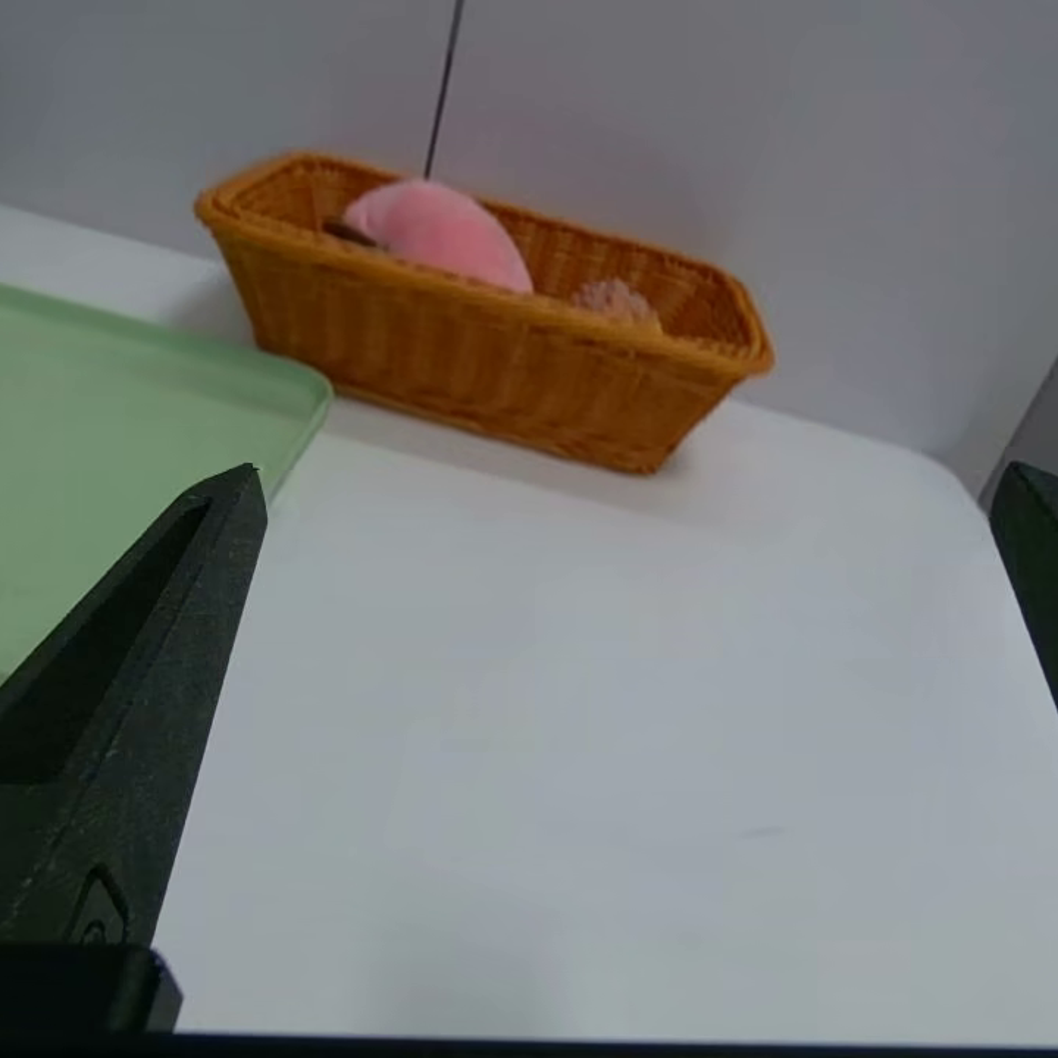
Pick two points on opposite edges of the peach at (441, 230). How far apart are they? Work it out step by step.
Real size ≈ 10.0 cm
Endpoints: (362, 195), (527, 268)
Apparent size = √((527 − 362)² + (268 − 195)²) = 180 px
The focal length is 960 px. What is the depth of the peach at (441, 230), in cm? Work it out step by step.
Depth = focal length × real size / apparent size = 960 × 10.0 / 180 = 53.3 cm
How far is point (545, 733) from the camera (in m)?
0.32
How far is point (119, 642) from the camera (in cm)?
8.9
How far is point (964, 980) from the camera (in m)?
0.28
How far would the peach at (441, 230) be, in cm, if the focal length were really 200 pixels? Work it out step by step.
Depth = focal length × real size / apparent size = 200 × 10.0 / 180 = 11.1 cm
